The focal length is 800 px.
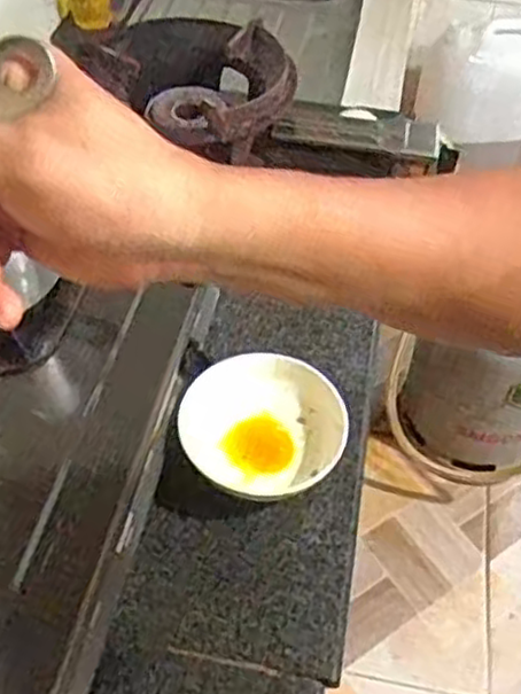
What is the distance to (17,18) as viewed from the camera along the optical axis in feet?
4.631

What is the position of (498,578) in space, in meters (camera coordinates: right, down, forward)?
(0.443, 0.429, 1.507)

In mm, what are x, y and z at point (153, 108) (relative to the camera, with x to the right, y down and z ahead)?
(-160, -358, 1183)

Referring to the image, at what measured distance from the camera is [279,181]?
1.051 ft

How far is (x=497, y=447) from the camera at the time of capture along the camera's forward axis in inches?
61.30

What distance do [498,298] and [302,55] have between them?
4.474 ft

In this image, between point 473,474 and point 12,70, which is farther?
point 473,474

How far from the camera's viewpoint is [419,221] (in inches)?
13.70

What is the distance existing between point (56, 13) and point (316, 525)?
111.4cm

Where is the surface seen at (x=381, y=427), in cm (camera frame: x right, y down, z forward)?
(24.9, 16.3, 165.0)

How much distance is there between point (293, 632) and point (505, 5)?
208.9cm

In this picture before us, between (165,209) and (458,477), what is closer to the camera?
(165,209)

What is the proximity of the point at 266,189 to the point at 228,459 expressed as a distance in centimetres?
56.1

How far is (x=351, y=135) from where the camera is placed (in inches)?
44.81

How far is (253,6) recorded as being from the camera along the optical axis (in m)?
1.616

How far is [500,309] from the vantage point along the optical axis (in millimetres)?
370

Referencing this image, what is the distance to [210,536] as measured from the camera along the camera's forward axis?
0.814 meters

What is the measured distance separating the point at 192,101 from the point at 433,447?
82.3cm

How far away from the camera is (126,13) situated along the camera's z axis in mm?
1510

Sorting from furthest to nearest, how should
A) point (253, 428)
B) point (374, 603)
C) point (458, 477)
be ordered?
point (458, 477), point (374, 603), point (253, 428)

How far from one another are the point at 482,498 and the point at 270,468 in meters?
0.867

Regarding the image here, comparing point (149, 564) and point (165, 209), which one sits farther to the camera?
point (149, 564)

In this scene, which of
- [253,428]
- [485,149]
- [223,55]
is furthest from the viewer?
[485,149]
